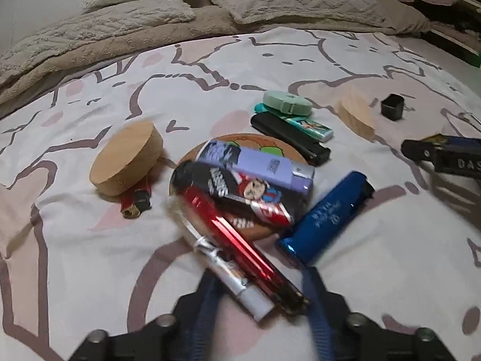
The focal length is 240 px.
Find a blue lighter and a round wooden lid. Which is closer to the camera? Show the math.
Blue lighter: pixel (314, 232), depth ≈ 12.6 cm
Round wooden lid: pixel (134, 149), depth ≈ 14.7 cm
Compare the depths: 12.6 < 14.7
Closer to the camera: blue lighter
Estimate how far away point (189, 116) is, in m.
0.216
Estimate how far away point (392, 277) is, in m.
0.116
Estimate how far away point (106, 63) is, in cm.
41.7
